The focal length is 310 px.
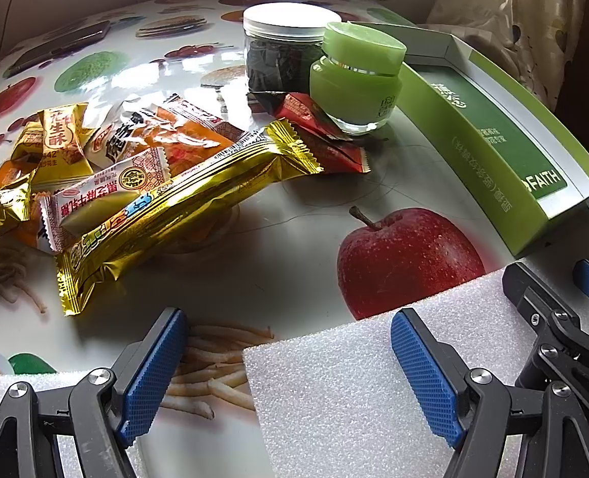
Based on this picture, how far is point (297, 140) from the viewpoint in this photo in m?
0.14

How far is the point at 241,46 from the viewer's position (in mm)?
266

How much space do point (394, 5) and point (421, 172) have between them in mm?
676

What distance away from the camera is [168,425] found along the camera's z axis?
9.6 centimetres

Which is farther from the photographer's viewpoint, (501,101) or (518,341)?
(501,101)

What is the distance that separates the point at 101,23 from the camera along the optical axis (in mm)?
311

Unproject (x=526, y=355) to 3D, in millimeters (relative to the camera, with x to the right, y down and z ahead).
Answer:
(112, 57, 112)

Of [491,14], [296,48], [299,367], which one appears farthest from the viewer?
[491,14]

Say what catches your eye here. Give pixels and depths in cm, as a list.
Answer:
- green jar (358, 78): 15.9 cm
- table (289, 276): 13.6 cm
- white-lidded jar (284, 43): 17.2 cm
- snacks (127, 195): 12.7 cm

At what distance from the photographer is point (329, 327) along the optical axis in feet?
0.41

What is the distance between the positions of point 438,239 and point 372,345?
0.241 feet

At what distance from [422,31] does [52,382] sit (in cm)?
41.3

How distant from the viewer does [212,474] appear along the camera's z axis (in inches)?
3.44

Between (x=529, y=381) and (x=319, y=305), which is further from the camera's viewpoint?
(x=319, y=305)

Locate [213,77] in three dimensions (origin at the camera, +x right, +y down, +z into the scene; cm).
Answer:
(-6.6, -13.3, 22.6)

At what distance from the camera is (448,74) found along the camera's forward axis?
0.897 feet

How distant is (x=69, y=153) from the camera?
135 mm
